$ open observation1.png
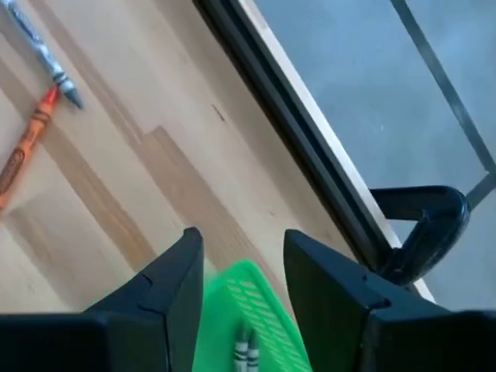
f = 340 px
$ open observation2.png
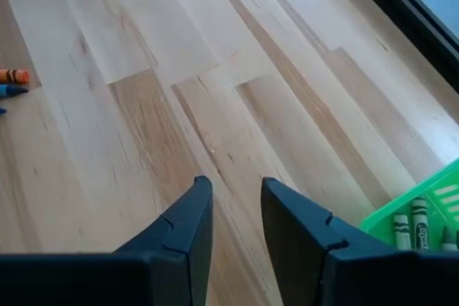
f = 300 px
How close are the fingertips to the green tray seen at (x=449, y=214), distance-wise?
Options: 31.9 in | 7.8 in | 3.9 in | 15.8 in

7.8 in

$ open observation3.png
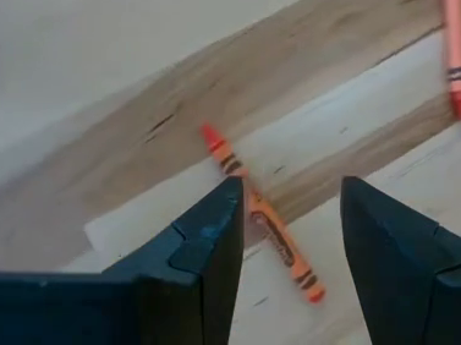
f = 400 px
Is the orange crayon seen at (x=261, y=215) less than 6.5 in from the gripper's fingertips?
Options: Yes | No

Yes

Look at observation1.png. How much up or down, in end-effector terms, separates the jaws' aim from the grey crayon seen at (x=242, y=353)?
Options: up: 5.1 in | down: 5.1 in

down: 5.1 in

